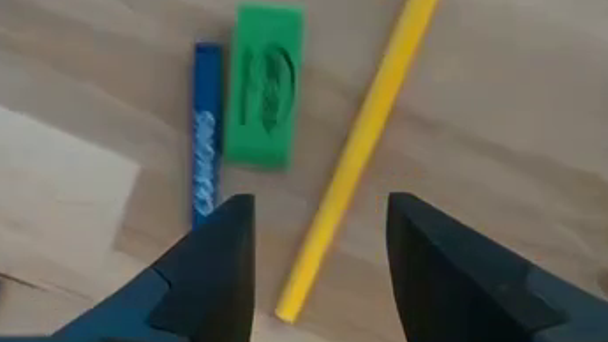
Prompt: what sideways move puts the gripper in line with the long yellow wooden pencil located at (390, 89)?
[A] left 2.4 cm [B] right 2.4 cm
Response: B

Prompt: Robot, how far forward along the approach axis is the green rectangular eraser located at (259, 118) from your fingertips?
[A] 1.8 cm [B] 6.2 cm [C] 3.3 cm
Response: B

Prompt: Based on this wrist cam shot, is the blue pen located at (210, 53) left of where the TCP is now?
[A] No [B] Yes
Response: B

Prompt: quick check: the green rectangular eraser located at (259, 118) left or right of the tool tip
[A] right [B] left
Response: B

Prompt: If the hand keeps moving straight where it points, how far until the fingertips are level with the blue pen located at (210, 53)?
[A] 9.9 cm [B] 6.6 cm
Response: B

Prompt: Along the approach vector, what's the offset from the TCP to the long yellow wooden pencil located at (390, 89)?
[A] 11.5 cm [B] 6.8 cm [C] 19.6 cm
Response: B

